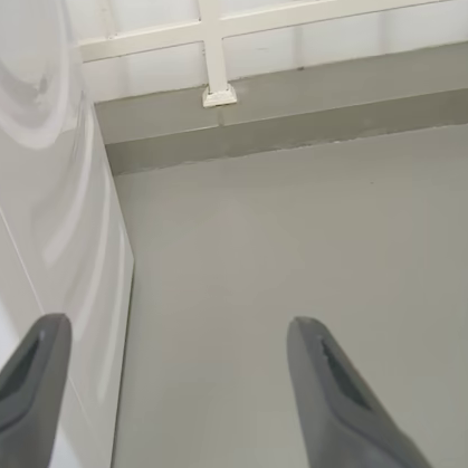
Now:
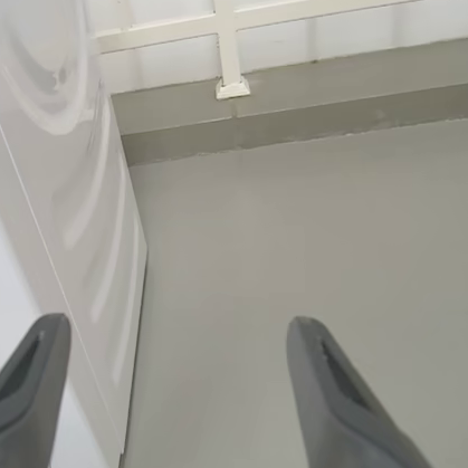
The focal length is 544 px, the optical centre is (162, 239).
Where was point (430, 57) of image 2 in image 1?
[417, 63]
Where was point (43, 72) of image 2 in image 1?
[19, 83]
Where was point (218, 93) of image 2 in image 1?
[204, 101]
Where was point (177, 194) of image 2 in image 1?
[164, 204]
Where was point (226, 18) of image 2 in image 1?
[212, 25]
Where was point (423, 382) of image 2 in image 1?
[414, 396]
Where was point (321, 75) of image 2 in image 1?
[308, 82]
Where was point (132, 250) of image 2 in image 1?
[117, 263]
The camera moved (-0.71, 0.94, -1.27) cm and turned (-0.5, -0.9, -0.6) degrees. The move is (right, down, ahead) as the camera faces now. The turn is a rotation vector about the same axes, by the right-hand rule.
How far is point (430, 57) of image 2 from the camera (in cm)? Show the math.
Match in image 1: (417, 63)
Lens distortion: small
Corrected for the turn = (417, 63) rotated by (0.5, 0.9, 0.6) degrees = (430, 59)
Parallax in y = 59 - 57 = 2 px, too small to triangulate
Estimated depth ≈ 106.0 cm
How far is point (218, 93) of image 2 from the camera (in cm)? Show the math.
Match in image 1: (204, 101)
Lens distortion: small
Corrected for the turn = (204, 101) rotated by (0.5, 0.9, 0.6) degrees = (214, 96)
Parallax in x = 214 - 218 = -4 px, too small to triangulate
Estimated depth ≈ 105.6 cm
